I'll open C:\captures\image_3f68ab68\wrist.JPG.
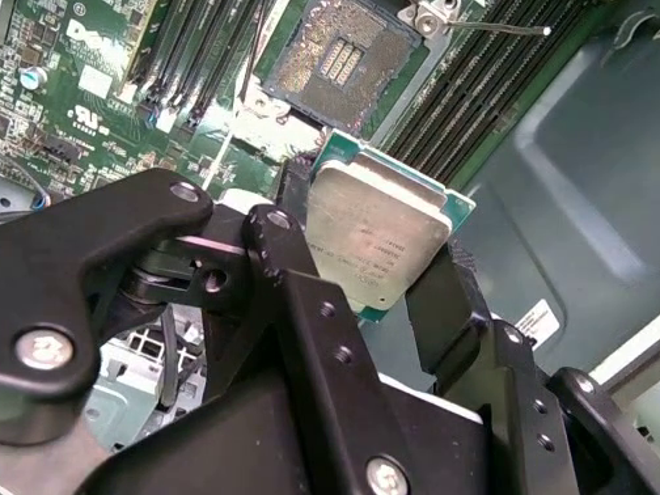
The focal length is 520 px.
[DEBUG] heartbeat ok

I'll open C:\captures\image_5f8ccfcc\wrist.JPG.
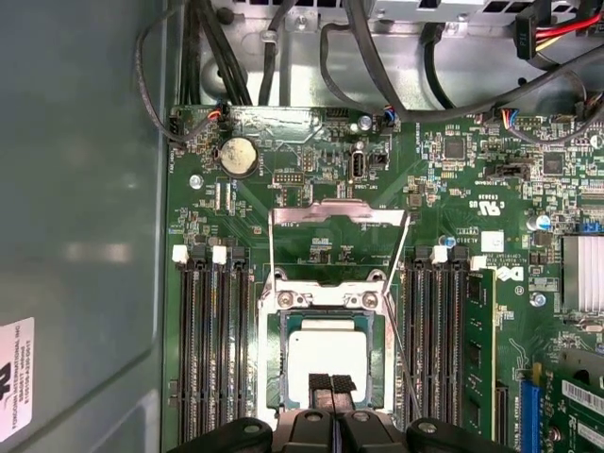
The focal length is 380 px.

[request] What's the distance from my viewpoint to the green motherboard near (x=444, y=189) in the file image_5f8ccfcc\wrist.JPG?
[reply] 213 mm
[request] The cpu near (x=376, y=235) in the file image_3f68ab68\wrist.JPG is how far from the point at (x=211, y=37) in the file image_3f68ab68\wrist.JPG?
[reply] 140 mm
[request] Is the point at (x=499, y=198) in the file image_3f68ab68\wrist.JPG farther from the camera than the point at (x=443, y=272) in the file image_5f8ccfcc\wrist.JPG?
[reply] yep
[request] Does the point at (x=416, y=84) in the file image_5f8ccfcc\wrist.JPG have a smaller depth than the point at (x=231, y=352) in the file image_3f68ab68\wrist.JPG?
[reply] nope
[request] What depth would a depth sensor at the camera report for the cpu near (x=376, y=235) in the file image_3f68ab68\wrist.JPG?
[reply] 149 mm
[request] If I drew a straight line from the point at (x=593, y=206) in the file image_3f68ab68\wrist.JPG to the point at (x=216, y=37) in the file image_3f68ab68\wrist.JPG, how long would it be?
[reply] 173 mm
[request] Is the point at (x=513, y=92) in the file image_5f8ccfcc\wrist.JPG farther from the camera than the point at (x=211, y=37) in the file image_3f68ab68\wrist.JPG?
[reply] nope
